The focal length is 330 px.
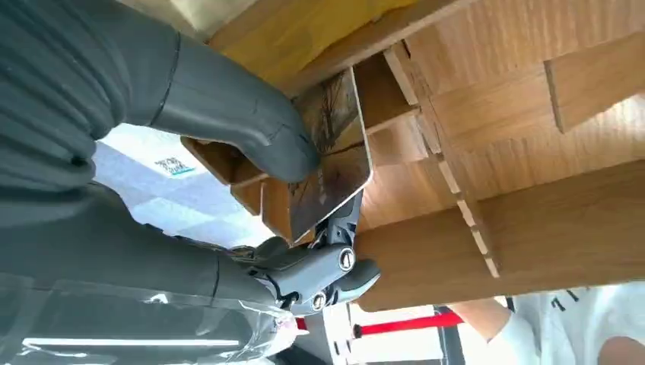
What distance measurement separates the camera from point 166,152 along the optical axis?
231mm

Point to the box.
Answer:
[517,151]

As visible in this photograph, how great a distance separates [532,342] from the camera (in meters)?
0.686

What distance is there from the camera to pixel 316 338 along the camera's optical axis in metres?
1.195

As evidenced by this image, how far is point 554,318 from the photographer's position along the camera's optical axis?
0.674 m

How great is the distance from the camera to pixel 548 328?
2.203 feet

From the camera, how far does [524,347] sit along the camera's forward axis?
0.683 meters

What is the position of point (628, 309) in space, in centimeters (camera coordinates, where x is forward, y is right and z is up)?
(63.1, 59.0, -24.2)

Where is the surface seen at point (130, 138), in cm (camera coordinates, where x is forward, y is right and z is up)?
(21.3, -12.6, 3.1)

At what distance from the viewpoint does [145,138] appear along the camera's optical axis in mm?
214

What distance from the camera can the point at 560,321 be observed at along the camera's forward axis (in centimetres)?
66.8

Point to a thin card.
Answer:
(329, 156)
